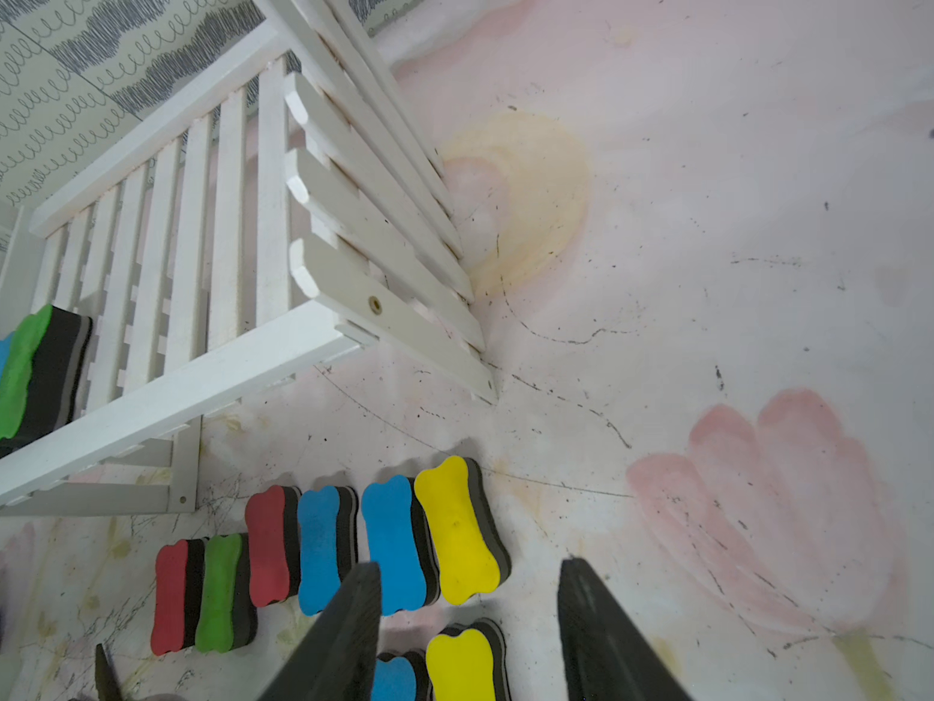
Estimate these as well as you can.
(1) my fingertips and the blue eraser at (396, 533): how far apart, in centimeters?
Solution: 16.5 centimetres
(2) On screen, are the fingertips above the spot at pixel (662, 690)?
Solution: yes
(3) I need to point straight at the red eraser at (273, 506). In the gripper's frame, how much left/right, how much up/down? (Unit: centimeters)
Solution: left 14.1 centimetres, then down 13.6 centimetres
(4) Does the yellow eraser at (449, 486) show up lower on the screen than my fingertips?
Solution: no
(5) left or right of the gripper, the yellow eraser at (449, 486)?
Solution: left
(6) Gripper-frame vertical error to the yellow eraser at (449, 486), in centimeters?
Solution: down 8.5 centimetres
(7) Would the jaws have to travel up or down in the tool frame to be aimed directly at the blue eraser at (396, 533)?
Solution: down
